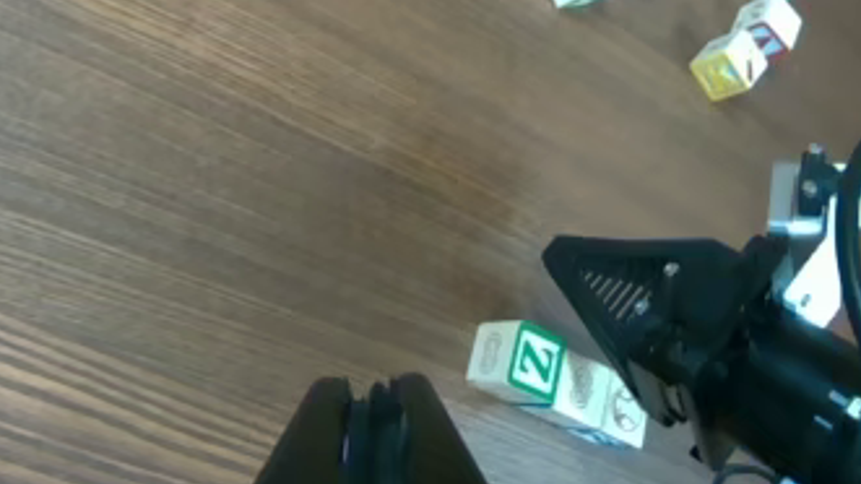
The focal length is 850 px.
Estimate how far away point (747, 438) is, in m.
0.31
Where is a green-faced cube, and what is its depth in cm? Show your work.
Location: (516, 365)
Edges: (475, 348), (559, 376)
Apparent size = √((559 - 475)² + (376 - 348)²) = 89 px
True size ≈ 4.0 cm
Depth = focal length · true size / apparent size = 850 · 4.0 / 89 = 38.2 cm
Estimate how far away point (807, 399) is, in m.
0.29
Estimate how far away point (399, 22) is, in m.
0.43
